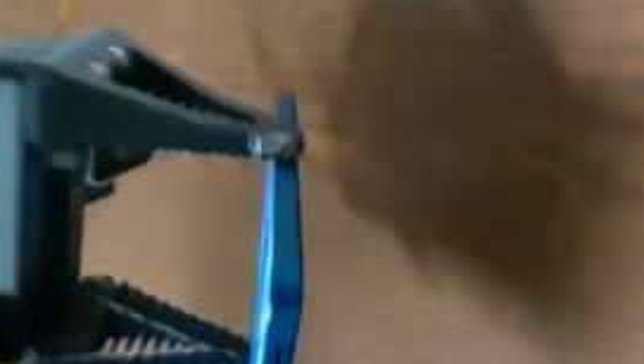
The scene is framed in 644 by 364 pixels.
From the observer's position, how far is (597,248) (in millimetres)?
241

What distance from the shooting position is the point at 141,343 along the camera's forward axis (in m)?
0.275

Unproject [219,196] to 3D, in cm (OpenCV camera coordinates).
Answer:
(-6.1, 0.9, 46.8)

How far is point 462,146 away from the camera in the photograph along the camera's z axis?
0.302 meters

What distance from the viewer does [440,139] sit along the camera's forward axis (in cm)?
31.4

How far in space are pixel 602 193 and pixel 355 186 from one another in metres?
0.134

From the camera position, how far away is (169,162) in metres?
0.547

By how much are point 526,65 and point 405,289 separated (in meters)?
0.100

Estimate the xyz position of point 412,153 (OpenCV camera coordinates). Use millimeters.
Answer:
(39, -12, 327)

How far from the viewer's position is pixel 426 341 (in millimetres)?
296

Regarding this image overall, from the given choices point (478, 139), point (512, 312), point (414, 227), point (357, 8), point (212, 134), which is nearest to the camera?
point (212, 134)

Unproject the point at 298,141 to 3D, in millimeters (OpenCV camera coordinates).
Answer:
(-7, -12, 233)

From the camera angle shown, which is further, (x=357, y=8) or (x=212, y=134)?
(x=357, y=8)

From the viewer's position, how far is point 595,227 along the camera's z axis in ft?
0.796

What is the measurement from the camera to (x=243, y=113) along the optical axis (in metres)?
0.239

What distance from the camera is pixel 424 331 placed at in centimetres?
29.9

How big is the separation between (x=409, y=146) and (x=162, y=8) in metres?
0.358

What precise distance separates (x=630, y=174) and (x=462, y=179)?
0.075m

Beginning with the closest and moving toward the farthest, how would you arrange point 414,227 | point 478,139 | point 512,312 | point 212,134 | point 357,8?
point 212,134 < point 512,312 < point 478,139 < point 414,227 < point 357,8

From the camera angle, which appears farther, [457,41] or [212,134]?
[457,41]

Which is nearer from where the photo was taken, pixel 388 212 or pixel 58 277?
pixel 58 277

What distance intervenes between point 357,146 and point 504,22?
96mm

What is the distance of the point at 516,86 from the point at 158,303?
0.155 metres
